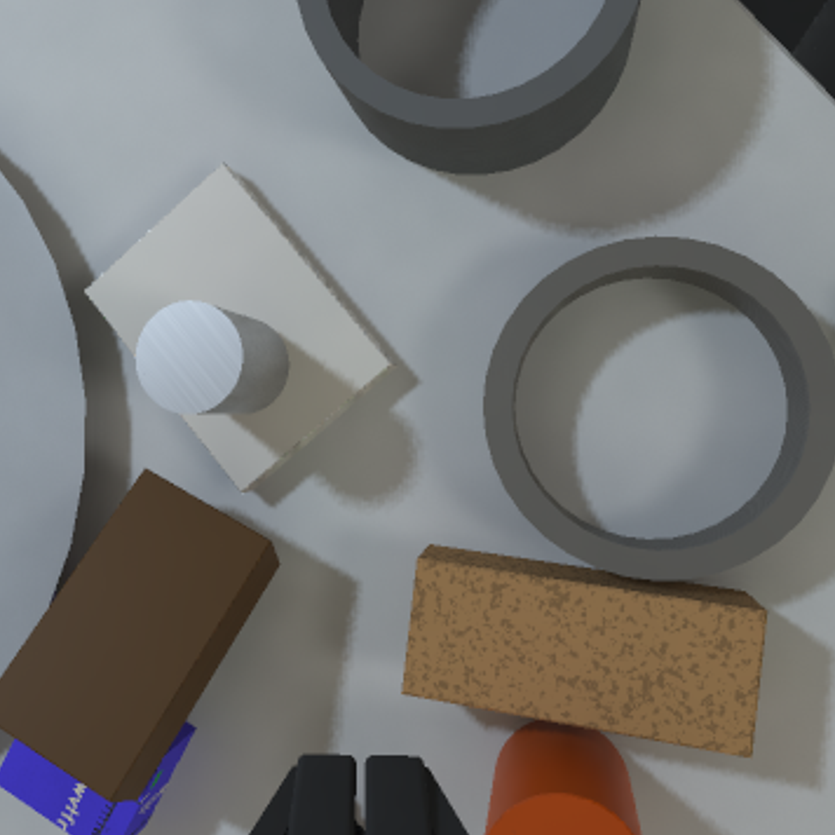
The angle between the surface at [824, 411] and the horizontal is 0°.
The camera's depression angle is 82°.
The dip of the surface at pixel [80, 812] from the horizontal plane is 0°.
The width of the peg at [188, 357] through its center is 3.0 cm.
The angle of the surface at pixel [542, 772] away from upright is 0°.
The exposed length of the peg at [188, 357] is 4.4 cm.
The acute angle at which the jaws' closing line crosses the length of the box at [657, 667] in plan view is 6°.
